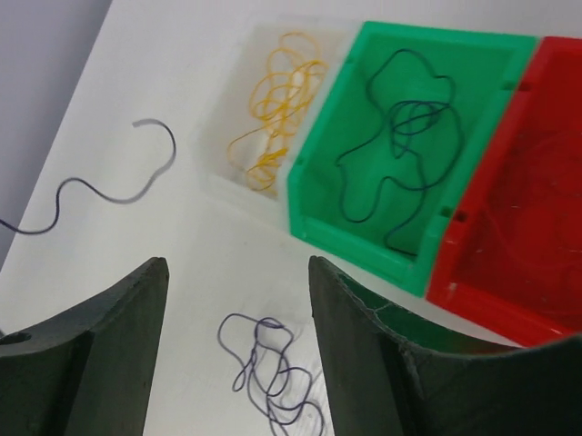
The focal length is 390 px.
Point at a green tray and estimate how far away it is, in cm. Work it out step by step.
Position in the image: (481, 58)
Edge pixels: (345, 258), (448, 30)
Size in the image = sqrt((448 - 345)**2 + (258 - 30)**2) = 250 px
True size ~ 18.1 cm
Depth = focal length * true size / size in the image = 390 * 18.1 / 250 = 28.2 cm
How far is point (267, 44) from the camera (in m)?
0.392
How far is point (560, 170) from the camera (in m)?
0.280
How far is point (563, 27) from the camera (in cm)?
30.6
